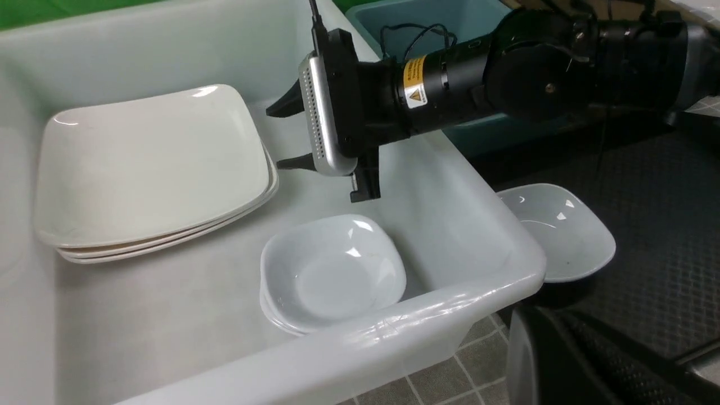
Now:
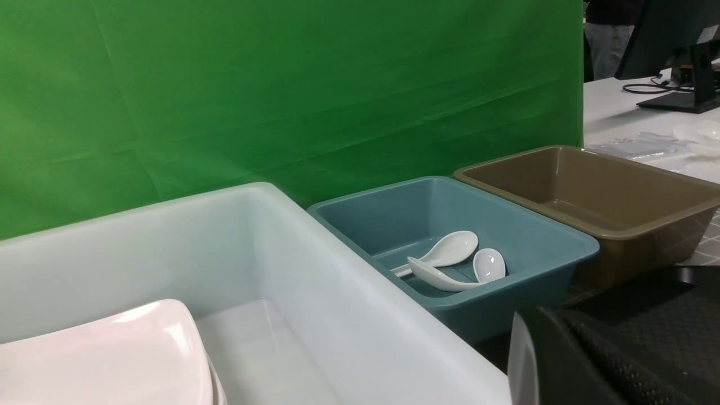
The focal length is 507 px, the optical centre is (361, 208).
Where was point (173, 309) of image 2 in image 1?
[229, 93]
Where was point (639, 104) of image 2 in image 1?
out of view
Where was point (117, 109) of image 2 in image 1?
out of view
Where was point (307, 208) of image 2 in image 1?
[346, 10]
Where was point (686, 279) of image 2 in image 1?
[667, 118]
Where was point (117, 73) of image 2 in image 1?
out of view
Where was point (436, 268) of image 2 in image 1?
hidden
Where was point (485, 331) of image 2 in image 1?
[485, 144]
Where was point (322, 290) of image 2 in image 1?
hidden
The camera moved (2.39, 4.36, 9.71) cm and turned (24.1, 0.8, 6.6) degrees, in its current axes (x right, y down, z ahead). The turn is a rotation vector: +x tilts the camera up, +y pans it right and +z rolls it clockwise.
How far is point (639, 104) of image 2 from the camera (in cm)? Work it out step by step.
Match in image 1: out of view, so can't triangulate
Depth by eye ≈ 137.7 cm
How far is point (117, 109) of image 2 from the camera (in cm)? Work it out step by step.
Match in image 1: out of view, so can't triangulate
Depth by eye ≈ 55.5 cm
